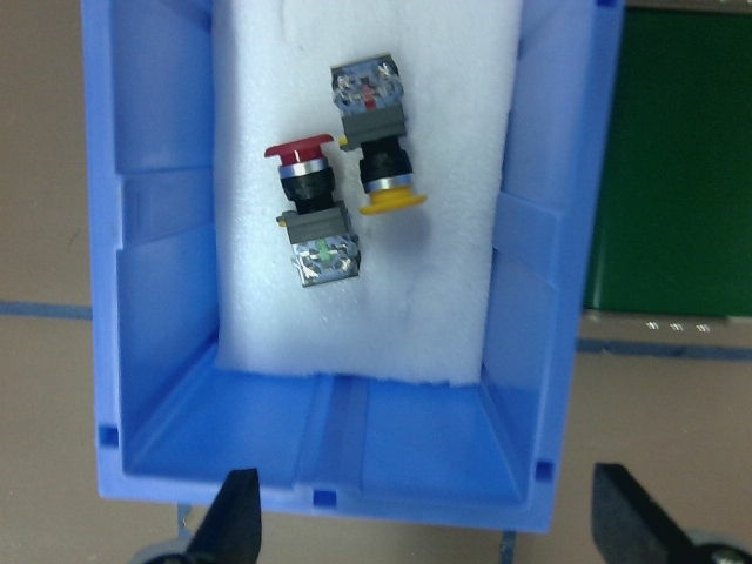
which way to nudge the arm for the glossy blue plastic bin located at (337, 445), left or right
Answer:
It's left for the glossy blue plastic bin located at (337, 445).
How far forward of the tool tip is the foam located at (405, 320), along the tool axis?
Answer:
Approximately 17.2 cm.
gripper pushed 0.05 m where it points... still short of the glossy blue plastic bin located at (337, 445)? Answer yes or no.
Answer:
yes
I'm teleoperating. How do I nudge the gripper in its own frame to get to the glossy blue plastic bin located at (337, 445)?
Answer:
Measured from the fingertips in the gripper's frame, the glossy blue plastic bin located at (337, 445) lies 3.4 cm to the left, 3.7 cm down and 11.1 cm forward.
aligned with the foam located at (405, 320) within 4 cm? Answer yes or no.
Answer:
yes
